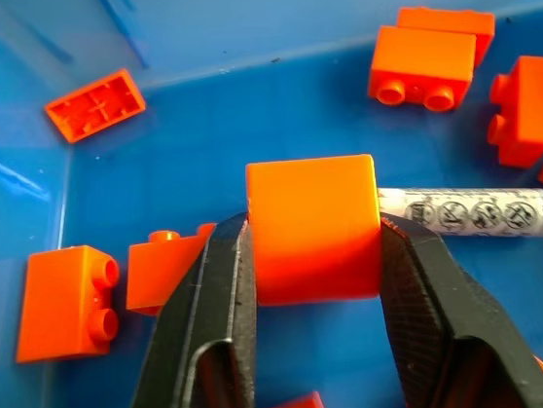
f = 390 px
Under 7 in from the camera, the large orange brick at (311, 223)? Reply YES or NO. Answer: YES
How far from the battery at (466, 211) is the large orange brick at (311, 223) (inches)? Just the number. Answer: 2.1
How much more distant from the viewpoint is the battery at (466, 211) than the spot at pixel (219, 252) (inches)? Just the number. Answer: 1.4
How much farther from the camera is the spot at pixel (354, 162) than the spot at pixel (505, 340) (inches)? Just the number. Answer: 1.4
